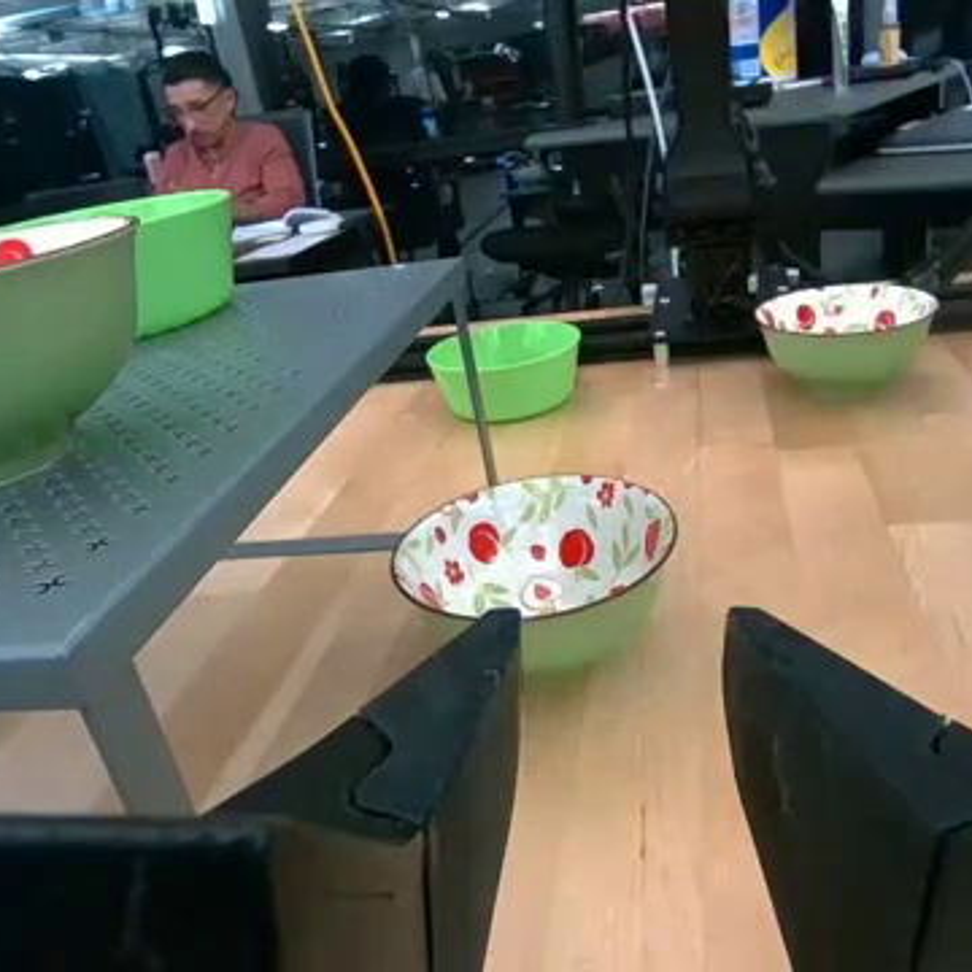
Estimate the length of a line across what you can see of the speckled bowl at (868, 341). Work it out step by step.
Actual span ≈ 10.2 cm
Opposite edges: (765, 337), (924, 337)
Span in pixels = 924 - 765 = 159 px
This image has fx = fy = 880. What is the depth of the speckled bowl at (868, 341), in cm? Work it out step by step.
Depth = focal length × actual span / span in pixels = 880 × 10.2 / 159 = 56.5 cm
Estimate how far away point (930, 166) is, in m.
1.07
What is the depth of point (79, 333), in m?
0.21
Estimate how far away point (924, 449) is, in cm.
52.2
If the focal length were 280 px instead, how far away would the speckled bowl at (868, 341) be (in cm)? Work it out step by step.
Depth = focal length × actual span / span in pixels = 280 × 10.2 / 159 = 18.0 cm
